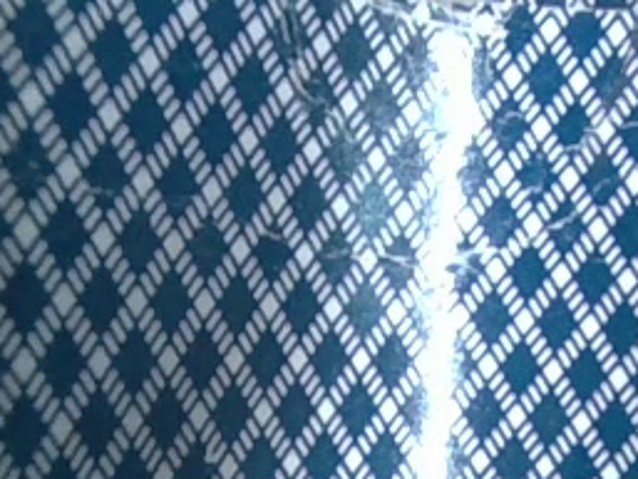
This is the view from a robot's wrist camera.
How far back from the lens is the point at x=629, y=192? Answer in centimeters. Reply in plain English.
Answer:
Estimated at 5.5 cm.
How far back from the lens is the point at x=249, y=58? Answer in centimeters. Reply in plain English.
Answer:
Estimated at 5.7 cm.
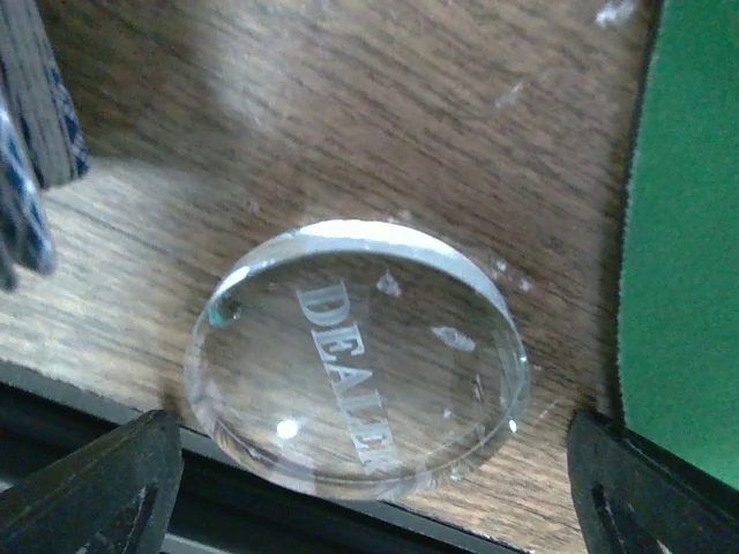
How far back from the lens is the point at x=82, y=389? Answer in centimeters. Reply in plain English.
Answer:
Estimated at 9.3 cm.
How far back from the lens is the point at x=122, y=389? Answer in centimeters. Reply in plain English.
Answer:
Estimated at 9.3 cm.
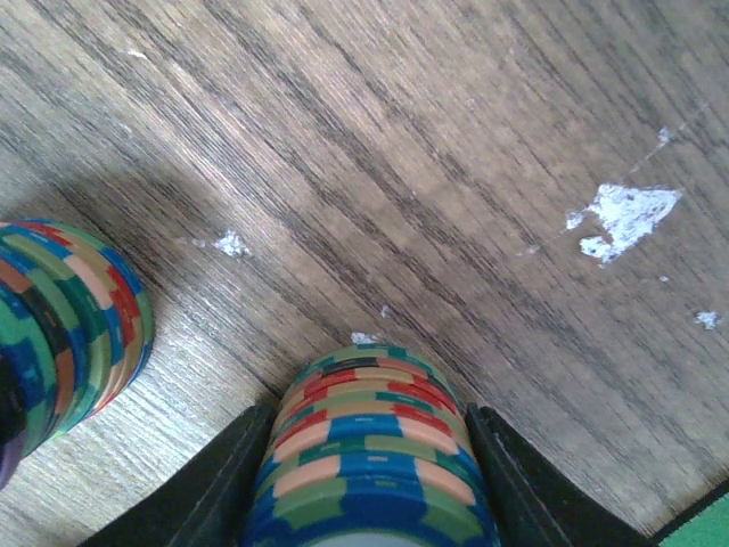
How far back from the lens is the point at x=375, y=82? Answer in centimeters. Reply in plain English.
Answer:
Estimated at 7.8 cm.
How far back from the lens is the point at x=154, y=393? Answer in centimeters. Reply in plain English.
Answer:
Estimated at 9.3 cm.
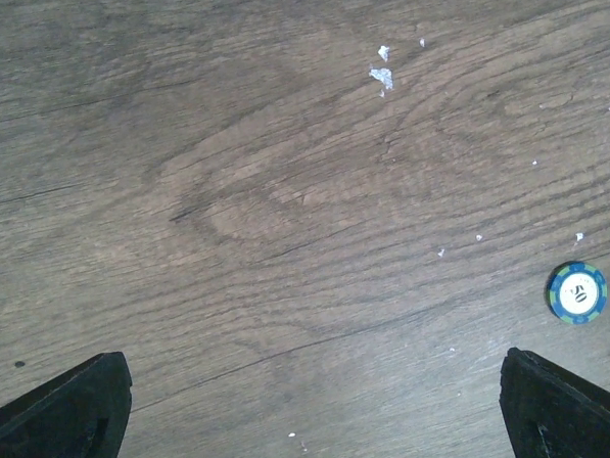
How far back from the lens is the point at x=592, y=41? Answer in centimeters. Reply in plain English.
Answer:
Estimated at 24.9 cm.
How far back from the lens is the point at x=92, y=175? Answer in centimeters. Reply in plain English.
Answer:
Estimated at 23.2 cm.
